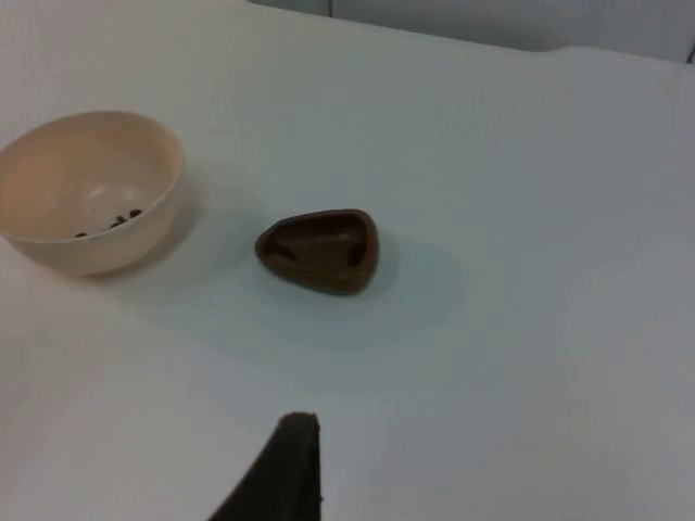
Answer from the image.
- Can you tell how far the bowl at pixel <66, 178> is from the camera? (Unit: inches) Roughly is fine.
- 21 inches
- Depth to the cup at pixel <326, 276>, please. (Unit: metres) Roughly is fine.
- 0.48 metres
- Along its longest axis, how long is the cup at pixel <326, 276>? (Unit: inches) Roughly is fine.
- 4 inches
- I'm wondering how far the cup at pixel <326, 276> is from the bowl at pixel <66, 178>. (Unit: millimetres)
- 237 millimetres
